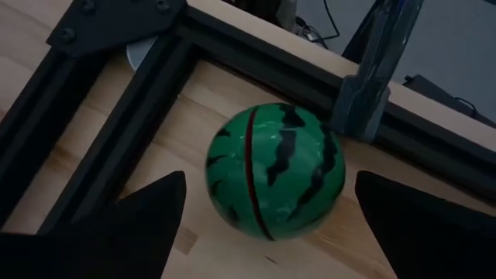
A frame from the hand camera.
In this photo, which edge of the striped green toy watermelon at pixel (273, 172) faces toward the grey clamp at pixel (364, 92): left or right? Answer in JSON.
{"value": "right"}
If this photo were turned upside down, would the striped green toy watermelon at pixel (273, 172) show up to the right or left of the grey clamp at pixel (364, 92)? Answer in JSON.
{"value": "right"}
